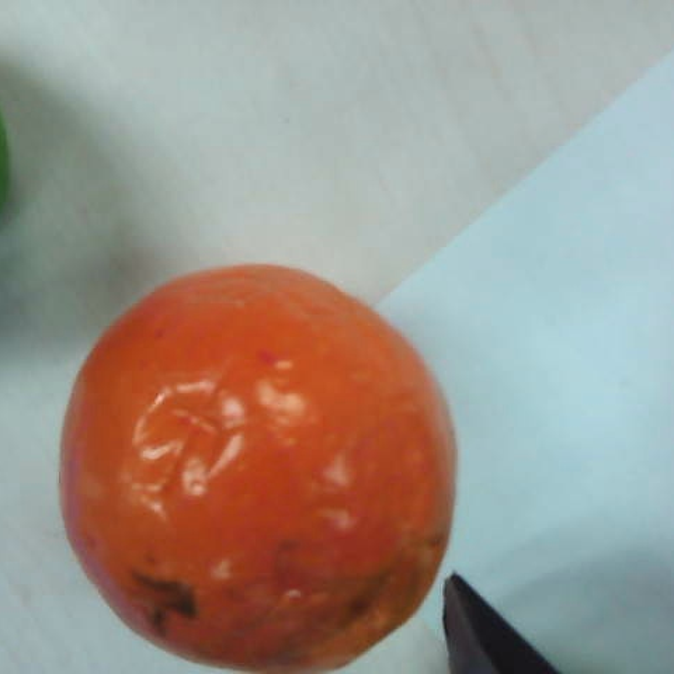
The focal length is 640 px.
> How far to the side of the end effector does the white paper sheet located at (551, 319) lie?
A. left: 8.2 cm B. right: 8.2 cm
B
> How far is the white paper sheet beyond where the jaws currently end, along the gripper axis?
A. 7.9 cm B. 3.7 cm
A
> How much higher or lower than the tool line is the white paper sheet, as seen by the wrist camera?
Up: 0.1 cm
